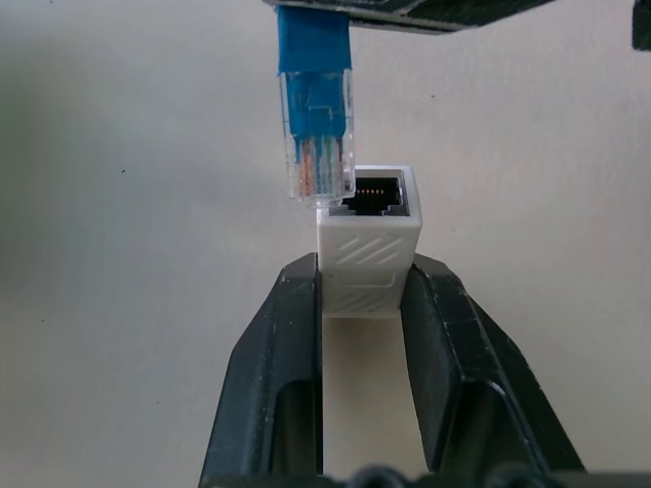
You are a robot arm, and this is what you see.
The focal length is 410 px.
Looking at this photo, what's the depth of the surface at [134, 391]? around 4 in
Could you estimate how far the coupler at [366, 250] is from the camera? around 3 in
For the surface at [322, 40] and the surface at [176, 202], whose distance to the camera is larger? the surface at [176, 202]
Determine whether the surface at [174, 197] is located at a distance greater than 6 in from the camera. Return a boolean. false
